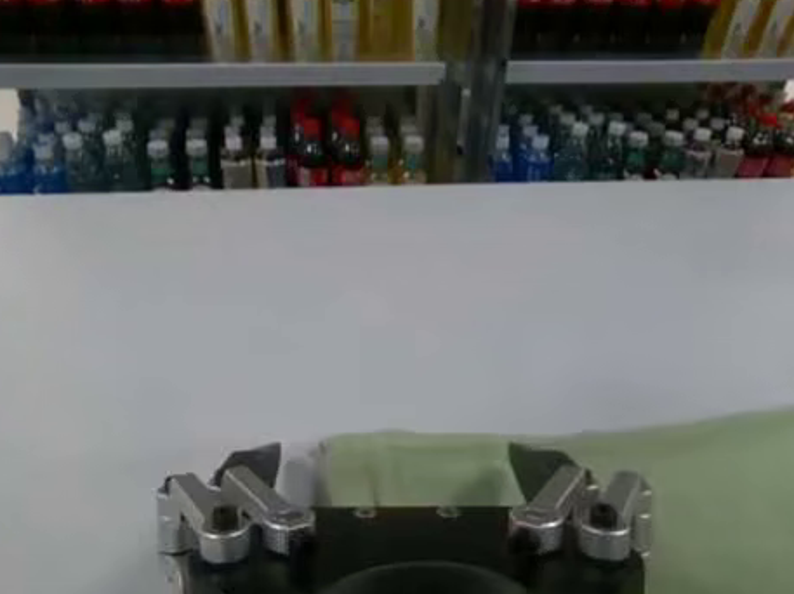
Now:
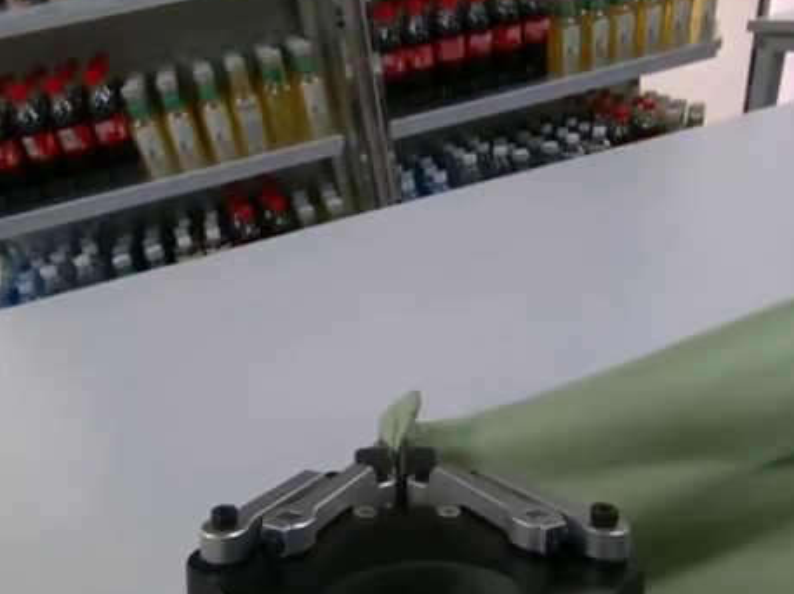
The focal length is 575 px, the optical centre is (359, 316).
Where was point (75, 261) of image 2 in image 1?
[105, 135]
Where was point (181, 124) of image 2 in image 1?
[261, 0]
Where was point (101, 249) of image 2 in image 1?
[137, 128]
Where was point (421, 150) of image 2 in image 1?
[521, 102]
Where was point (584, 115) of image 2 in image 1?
[718, 110]
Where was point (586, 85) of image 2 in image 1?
[741, 75]
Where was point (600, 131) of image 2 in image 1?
[736, 134]
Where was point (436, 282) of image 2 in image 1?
[630, 333]
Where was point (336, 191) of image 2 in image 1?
[417, 128]
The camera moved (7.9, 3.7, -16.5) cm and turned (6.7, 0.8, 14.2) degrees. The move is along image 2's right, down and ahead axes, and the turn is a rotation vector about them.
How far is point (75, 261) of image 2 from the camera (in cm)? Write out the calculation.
Same point in image 1: (105, 135)
Lens distortion: small
Without the rotation = (105, 135) rotated by (-6.7, -0.8, -14.2) degrees = (73, 272)
Disparity in y = 272 - 261 = 11 px
Pixels from centre = 272 - 316 = -44 px
Depth = (focal length × move down - pixels from centre × move ahead) / disparity = (575 × 3.7 - (-44) × (-16.5)) / 11 = (2127.5 - 726) / 11 = 1401.5 / 11 = 127.4 cm
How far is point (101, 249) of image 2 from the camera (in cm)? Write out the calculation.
Same point in image 1: (137, 128)
Lens distortion: small
Without the rotation = (137, 128) rotated by (-6.7, -0.8, -14.2) degrees = (103, 258)
Disparity in y = 258 - 249 = 9 px, too small to triangulate
Depth ≈ 139.4 cm
